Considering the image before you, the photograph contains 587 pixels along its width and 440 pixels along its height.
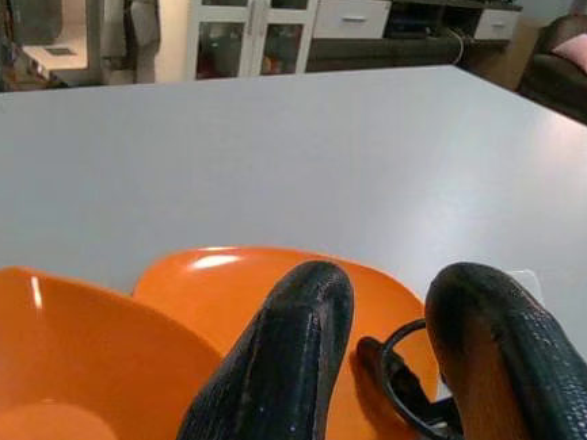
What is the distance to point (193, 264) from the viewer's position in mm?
457

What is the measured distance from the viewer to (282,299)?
0.272 feet

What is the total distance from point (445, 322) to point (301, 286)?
26 millimetres

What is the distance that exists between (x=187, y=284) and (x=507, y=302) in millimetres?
377

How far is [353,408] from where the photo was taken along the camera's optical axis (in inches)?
14.10

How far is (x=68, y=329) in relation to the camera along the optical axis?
33.3 cm

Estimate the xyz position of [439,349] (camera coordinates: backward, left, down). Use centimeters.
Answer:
(-9.7, -2.6, 2.4)

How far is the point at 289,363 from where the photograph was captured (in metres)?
0.07

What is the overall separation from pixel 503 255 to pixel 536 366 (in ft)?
1.79

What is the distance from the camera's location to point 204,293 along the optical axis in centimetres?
43.2

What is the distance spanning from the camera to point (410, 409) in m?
0.35

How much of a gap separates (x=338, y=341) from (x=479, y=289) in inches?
0.97

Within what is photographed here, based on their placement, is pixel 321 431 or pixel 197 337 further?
pixel 197 337

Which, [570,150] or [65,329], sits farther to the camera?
[570,150]

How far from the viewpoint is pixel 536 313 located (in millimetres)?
74

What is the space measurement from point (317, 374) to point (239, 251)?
0.41 meters

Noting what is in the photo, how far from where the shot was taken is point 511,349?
6.8 cm

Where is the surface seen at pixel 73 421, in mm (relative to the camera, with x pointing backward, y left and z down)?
(-318, 123, 114)

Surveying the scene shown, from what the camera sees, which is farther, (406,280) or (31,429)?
(406,280)

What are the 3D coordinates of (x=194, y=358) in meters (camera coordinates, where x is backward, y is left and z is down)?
(-0.315, 0.055, 0.078)

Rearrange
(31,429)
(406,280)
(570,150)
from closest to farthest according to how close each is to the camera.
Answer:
(31,429), (406,280), (570,150)

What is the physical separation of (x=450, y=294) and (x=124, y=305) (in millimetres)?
273

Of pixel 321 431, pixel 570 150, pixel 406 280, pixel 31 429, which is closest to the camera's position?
pixel 321 431
